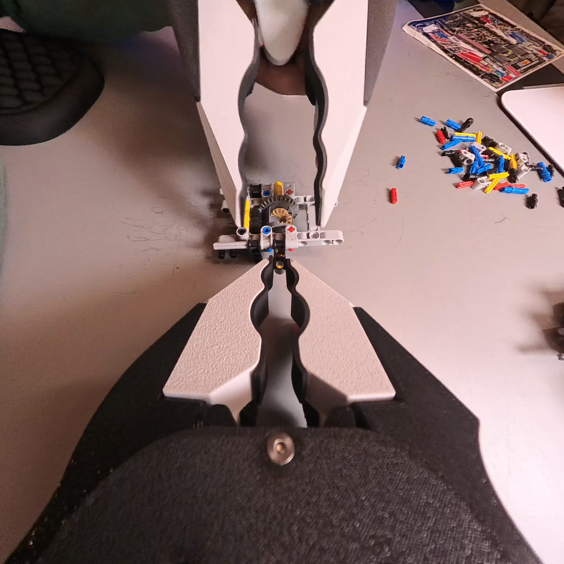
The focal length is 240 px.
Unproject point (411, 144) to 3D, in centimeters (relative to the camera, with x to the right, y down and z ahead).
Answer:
(13.2, -14.0, 24.1)

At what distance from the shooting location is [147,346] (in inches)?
5.73

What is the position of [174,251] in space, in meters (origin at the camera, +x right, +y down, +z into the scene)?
(-0.078, -0.022, 0.172)

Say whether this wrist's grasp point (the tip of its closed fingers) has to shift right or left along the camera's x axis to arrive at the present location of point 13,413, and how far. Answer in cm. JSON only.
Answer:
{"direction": "left", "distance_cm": 14.4}

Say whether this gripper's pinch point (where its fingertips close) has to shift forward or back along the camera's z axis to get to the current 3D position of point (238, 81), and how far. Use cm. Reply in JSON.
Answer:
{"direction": "back", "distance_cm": 4.0}

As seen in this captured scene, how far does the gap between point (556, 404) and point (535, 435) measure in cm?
2.8

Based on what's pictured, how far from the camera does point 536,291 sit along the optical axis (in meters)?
0.185

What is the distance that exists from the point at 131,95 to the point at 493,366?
38.5 cm

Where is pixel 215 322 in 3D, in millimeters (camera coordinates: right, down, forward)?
(-25, 15, 87)

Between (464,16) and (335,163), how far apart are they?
49.4 centimetres

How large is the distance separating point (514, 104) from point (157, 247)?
16.61 inches

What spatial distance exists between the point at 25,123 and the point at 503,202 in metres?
0.415

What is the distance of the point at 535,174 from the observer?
239mm

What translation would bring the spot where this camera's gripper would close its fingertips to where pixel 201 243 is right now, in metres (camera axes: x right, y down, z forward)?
(-0.060, -0.014, 0.024)

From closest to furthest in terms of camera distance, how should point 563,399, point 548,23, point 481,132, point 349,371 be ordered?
point 349,371, point 563,399, point 481,132, point 548,23

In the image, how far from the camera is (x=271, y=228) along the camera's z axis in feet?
0.517

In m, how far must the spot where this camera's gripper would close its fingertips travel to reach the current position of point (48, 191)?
0.191

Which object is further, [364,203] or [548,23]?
[548,23]

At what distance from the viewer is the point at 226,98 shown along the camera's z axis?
115mm

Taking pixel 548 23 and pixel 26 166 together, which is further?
pixel 548 23

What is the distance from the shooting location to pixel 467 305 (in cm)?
17.6

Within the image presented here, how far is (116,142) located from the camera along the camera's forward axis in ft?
0.681

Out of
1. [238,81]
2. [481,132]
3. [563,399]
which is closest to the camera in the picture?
[238,81]

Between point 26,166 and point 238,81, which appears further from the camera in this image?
point 26,166

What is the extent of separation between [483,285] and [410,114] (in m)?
0.203

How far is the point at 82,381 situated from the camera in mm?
135

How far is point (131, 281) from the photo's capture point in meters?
0.161
